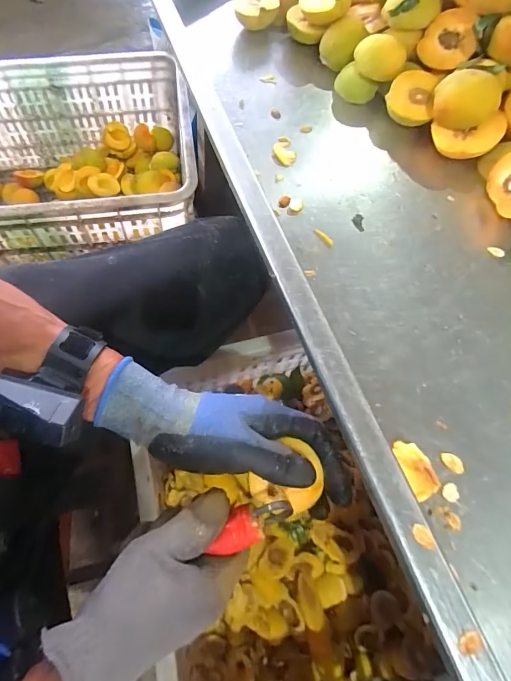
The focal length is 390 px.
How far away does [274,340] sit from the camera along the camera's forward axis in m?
0.48

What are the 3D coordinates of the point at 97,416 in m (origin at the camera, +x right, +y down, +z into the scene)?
(-0.125, 0.054, 0.302)

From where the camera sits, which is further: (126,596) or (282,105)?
(282,105)

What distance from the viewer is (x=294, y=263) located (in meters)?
0.33

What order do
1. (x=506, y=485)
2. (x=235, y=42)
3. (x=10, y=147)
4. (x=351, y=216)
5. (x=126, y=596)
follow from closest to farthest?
(x=126, y=596), (x=506, y=485), (x=351, y=216), (x=235, y=42), (x=10, y=147)

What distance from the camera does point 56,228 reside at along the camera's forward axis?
0.57m

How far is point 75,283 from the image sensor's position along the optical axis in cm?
35.0

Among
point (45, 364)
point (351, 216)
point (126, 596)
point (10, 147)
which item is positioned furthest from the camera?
point (10, 147)

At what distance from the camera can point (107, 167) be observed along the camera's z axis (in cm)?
75.1

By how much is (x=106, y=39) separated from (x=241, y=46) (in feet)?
2.97

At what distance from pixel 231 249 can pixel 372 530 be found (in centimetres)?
39.6

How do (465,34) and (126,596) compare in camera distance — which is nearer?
(126,596)

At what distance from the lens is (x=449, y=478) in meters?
0.34

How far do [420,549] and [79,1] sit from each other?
65.13 inches

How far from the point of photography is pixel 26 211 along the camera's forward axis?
50.1 centimetres

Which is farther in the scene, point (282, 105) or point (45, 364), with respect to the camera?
point (282, 105)

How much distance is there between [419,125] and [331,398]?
1.144ft

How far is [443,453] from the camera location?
0.34 meters

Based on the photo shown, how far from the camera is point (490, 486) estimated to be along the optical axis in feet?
1.13

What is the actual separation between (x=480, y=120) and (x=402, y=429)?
329mm

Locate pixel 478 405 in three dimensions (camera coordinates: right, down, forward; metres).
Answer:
(0.170, 0.043, 0.360)

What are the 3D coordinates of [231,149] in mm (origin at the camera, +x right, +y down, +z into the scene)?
(-25, -186, 349)

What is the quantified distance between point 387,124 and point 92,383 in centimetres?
43.9
